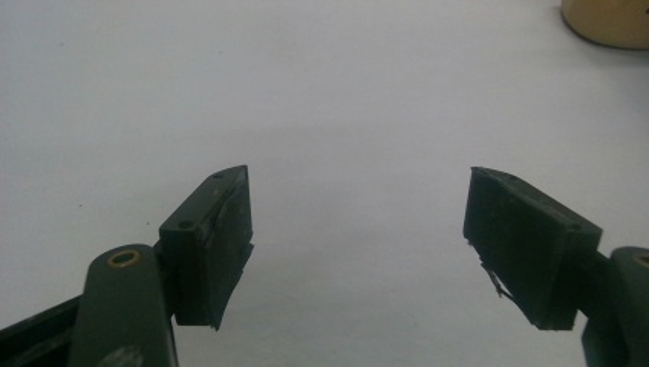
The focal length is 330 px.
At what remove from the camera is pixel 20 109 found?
0.518ft

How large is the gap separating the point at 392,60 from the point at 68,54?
18.7 centimetres

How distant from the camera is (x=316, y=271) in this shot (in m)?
0.132

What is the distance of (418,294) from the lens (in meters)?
0.131

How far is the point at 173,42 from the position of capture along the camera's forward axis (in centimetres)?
19.6

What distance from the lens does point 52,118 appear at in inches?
6.19

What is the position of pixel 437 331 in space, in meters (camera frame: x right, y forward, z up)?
(0.042, 0.124, -0.055)

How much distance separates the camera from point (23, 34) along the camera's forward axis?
0.185 meters

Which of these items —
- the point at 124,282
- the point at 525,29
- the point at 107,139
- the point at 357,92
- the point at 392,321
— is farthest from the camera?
the point at 525,29

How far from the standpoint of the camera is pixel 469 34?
240 mm

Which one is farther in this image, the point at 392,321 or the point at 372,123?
the point at 372,123

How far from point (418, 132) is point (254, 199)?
0.095 m

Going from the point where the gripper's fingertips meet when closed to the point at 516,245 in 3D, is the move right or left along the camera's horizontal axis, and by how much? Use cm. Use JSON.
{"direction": "right", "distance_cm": 3.7}

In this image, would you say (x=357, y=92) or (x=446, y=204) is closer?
(x=446, y=204)

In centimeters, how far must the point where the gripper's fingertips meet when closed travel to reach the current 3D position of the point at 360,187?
4.5

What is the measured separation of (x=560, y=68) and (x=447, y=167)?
14.0cm

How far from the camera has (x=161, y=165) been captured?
0.492 feet

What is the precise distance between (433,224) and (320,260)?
0.055 meters

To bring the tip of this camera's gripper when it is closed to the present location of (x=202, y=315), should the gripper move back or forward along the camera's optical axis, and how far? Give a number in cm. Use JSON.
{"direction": "back", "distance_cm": 4.3}

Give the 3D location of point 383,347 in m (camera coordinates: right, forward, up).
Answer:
(0.021, 0.119, -0.059)

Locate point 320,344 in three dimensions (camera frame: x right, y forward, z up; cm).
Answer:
(-0.1, 11.7, -5.7)

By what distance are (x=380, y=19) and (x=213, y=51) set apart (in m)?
0.120

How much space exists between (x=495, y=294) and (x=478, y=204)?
6.1 cm

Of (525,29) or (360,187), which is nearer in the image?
(360,187)

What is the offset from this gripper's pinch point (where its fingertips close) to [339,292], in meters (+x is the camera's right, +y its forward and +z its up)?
(-0.004, 0.017, -0.040)

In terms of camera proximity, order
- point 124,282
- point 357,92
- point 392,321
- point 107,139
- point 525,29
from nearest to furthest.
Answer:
point 124,282, point 392,321, point 107,139, point 357,92, point 525,29

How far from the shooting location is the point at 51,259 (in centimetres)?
12.3
